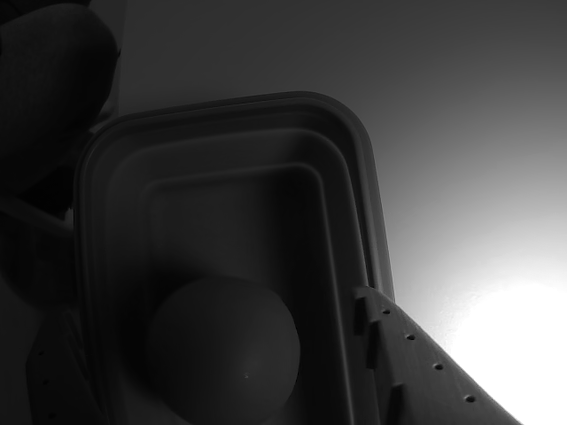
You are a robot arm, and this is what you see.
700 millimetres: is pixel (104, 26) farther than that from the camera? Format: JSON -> {"answer": false}
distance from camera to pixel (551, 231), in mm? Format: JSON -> {"answer_mm": 253}
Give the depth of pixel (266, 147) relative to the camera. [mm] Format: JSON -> {"answer_mm": 217}
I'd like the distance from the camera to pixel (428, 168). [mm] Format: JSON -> {"answer_mm": 266}
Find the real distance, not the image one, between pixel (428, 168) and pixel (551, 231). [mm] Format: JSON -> {"answer_mm": 83}
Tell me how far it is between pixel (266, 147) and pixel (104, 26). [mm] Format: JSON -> {"answer_mm": 402}
